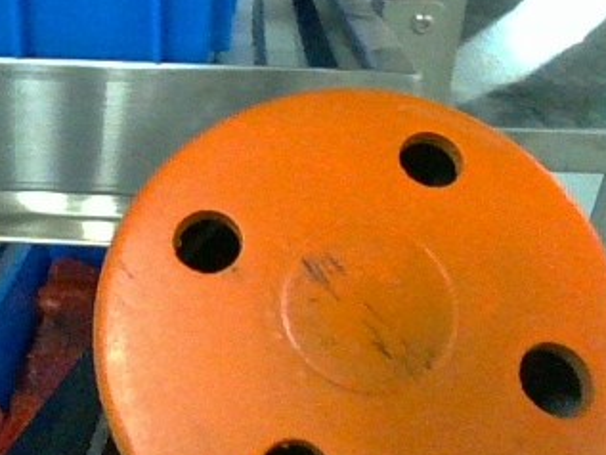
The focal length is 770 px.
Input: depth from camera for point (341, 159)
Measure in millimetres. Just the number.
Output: 69
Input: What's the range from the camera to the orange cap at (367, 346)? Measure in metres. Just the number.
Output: 0.066
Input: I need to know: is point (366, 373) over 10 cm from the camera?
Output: No.
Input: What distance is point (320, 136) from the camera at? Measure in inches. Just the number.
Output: 2.8
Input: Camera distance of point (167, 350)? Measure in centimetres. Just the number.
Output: 6.6
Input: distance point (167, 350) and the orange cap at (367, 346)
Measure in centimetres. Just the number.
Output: 1.7
